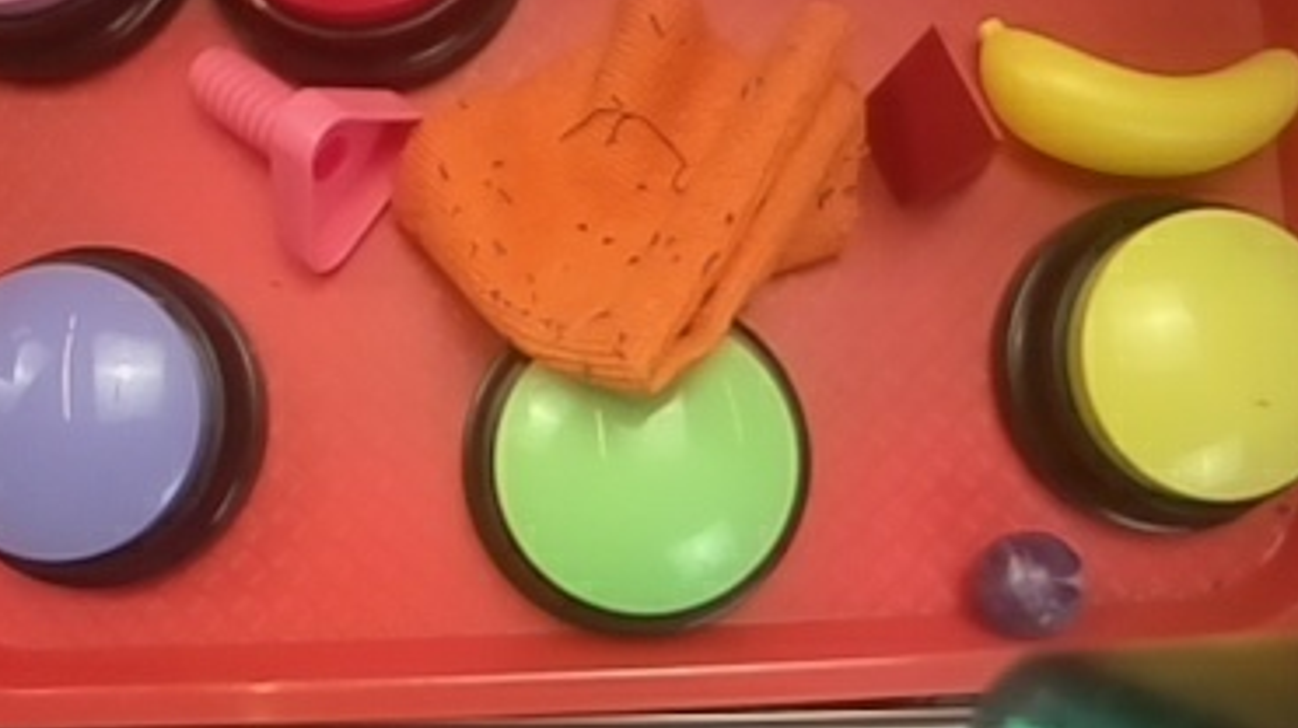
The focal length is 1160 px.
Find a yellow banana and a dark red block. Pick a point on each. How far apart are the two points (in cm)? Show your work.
Yellow banana: pixel (1142, 110), depth ≈ 28.3 cm
Dark red block: pixel (928, 120), depth ≈ 26.7 cm
Gap across the image ≈ 6.1 cm
Depth gap = 28.3 - 26.7 = 1.6 cm
Distance = √(gap across the image² + depth gap²) = √(6.1² + 1.6²) = 6.3 cm
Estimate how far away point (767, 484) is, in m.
0.270
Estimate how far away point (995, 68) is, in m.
0.290
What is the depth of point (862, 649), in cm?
28.7
